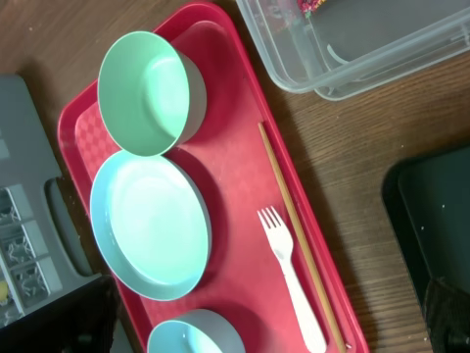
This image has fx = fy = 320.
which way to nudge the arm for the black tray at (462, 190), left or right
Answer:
right
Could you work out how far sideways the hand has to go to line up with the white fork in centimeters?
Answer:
0.5 to the right
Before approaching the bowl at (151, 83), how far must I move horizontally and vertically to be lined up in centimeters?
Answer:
13.5 to the left, 1.8 up
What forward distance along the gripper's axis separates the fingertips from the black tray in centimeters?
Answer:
14.8
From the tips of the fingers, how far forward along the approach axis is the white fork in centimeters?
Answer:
19.0
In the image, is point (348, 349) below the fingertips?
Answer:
yes
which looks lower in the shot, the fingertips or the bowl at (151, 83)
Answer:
the fingertips
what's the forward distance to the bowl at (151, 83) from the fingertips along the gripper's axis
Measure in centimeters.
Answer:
28.9
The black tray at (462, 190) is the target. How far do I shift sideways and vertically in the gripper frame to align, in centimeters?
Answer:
14.8 to the right, 4.2 down
